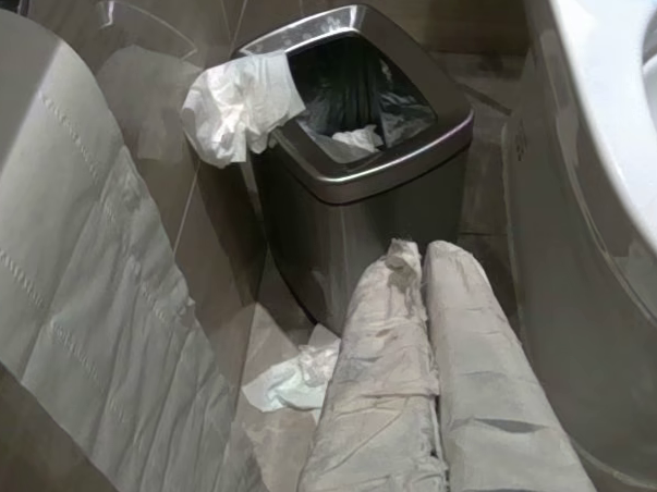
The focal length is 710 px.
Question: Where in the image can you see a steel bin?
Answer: (362,170)

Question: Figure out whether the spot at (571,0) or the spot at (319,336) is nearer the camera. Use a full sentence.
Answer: Out of the spot at (319,336) and the spot at (571,0), closest to the camera is the spot at (571,0).

